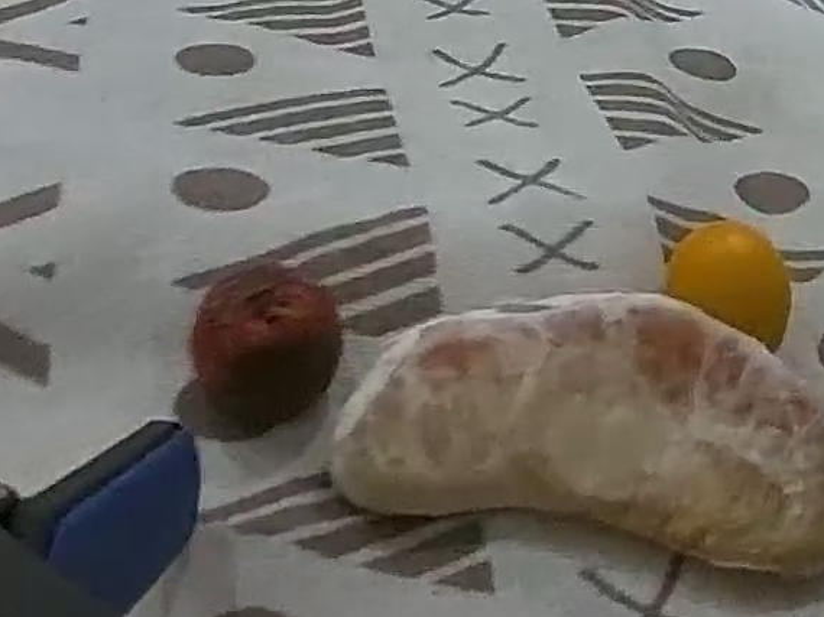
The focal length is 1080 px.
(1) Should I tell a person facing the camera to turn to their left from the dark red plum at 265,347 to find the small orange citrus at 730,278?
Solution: Yes
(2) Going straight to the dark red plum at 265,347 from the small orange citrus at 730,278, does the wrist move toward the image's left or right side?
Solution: Left
